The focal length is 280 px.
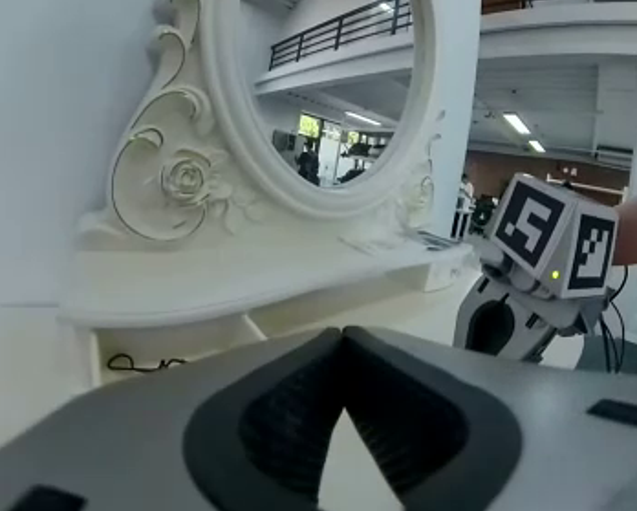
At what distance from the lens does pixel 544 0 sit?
5.069 ft

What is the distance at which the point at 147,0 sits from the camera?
0.721 ft

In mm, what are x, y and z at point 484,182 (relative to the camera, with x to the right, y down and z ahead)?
(4136, -1679, 6006)

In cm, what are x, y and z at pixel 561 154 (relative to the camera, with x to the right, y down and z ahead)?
(557.0, -201.7, 467.9)

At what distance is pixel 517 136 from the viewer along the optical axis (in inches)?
179.98

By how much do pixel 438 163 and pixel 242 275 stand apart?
1.873 feet

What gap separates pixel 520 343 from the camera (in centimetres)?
18.8

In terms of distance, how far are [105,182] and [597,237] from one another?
47.8 centimetres

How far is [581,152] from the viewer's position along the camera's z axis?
444.4cm

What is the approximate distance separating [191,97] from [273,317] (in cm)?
31.0

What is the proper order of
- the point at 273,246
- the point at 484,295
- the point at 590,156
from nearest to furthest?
the point at 484,295
the point at 273,246
the point at 590,156

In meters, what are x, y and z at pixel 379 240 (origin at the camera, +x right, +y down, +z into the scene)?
(0.121, -0.027, 0.542)

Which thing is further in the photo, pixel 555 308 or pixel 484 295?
pixel 484 295

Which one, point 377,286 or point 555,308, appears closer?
point 555,308

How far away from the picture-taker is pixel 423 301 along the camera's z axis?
0.532m

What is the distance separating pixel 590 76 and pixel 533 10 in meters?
1.086

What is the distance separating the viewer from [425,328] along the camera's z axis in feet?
1.467

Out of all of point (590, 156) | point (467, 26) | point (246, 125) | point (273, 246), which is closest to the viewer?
point (246, 125)

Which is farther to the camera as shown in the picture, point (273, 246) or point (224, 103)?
point (273, 246)

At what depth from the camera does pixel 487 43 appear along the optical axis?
1.931m

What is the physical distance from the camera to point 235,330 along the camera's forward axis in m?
0.289

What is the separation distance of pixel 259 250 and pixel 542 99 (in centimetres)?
460.5

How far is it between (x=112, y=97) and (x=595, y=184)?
25.940 ft
